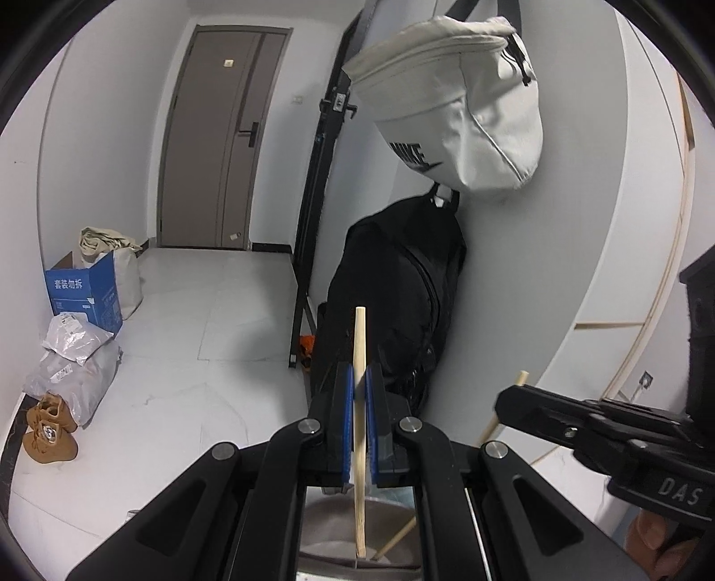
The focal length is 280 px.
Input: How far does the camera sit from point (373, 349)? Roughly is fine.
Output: 38 cm
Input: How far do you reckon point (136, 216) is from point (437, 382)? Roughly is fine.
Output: 221 cm
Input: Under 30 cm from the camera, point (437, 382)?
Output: No
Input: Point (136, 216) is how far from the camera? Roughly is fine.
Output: 149 cm
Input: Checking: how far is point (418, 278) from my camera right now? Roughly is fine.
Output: 34 cm
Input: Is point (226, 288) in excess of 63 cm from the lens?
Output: Yes
